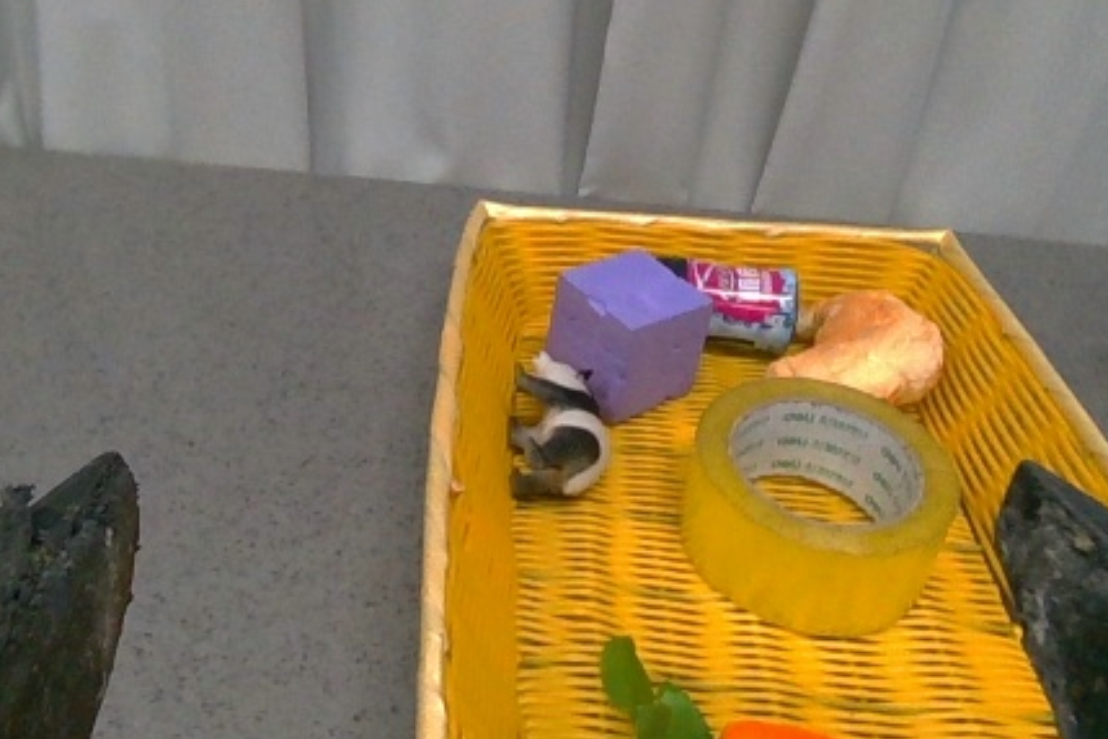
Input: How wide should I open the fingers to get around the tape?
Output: approximately 101 mm
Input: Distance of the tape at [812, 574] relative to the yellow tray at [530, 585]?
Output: approximately 115 mm
